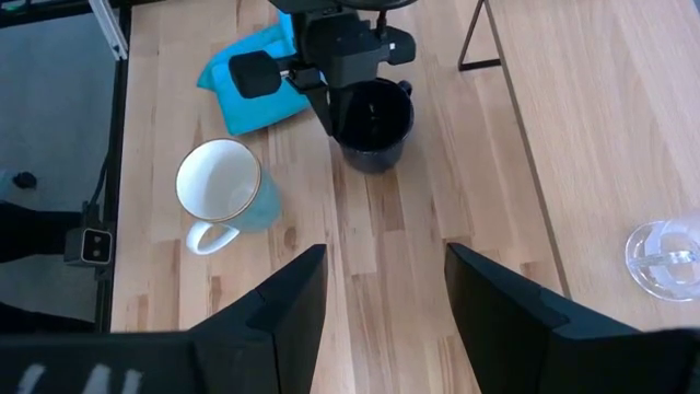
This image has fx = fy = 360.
Prompt: Tell me the sideways distance I'd have to cover to line up with the handle at column 200, row 228.
Response: For the handle at column 200, row 228: 18.4 centimeters left.

Prompt: Work out how far the gripper fingertips are from the black mug.
Response: Close to 34.2 centimeters.

Prompt: Measured only along the gripper's pointing direction, how far away from the fingertips is the handle at column 200, row 228?
Response: 25.7 centimeters forward.

